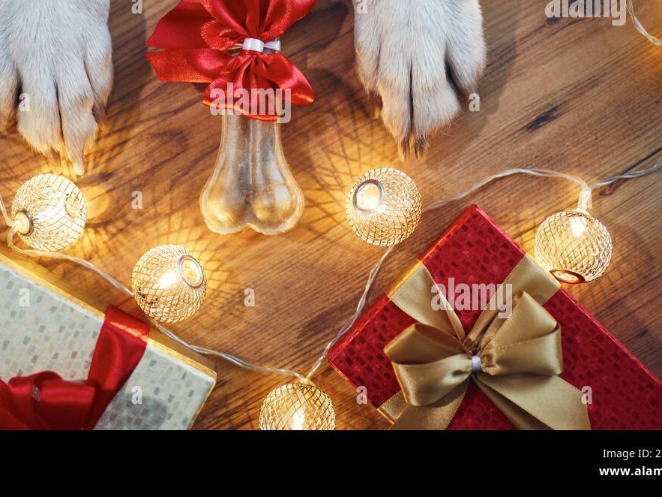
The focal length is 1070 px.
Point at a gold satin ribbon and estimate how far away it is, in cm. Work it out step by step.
Position in the image: (496, 350)
Edges: (387, 346), (580, 390)
Span in the image = √((580 − 387)² + (390 − 346)²) = 198 px
Actual span ≈ 10.2 cm
Distance = focal length × actual span ÷ span in the image = 1070 × 10.2 ÷ 198 = 55.1 cm
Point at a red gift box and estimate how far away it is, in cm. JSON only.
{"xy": [580, 343], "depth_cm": 56.1}
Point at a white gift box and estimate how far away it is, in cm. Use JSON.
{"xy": [30, 344], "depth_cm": 55.6}
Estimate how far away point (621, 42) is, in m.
0.61
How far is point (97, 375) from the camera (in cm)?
55.4
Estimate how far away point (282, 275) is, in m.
0.60
